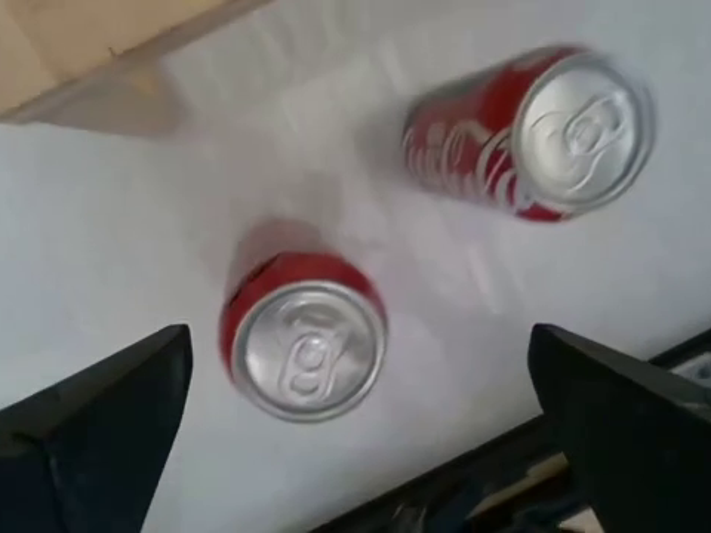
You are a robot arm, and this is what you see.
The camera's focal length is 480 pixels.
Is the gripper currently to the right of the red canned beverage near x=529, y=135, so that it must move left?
No.
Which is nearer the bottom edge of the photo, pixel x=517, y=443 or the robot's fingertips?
Pixel x=517, y=443.
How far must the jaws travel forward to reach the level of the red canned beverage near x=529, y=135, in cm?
7.4
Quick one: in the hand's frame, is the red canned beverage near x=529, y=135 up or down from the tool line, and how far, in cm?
up by 4.0
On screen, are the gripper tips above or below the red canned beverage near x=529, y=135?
Below.
